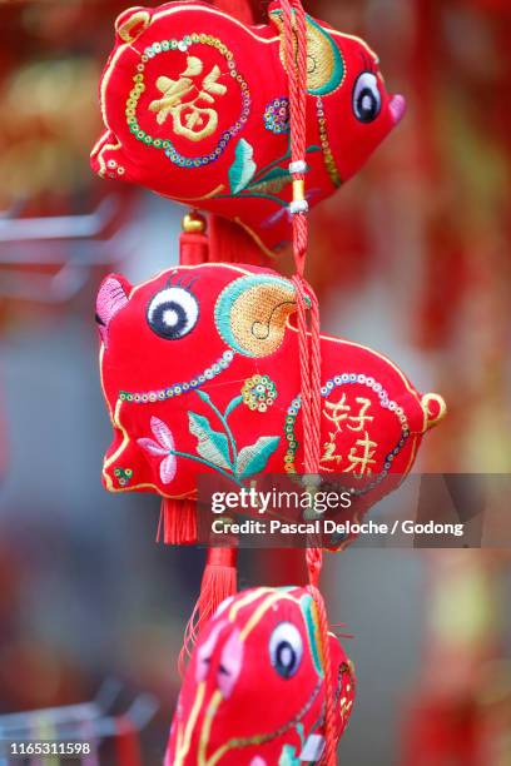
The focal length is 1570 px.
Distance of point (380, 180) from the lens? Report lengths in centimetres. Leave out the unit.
63.9
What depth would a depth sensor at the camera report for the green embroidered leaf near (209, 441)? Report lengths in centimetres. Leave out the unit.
46.2
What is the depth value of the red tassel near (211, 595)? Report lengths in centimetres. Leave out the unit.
47.8
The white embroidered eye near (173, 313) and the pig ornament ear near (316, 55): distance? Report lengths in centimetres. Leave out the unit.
9.4
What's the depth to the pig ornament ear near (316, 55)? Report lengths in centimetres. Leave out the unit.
48.2
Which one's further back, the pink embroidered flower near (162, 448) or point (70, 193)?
point (70, 193)
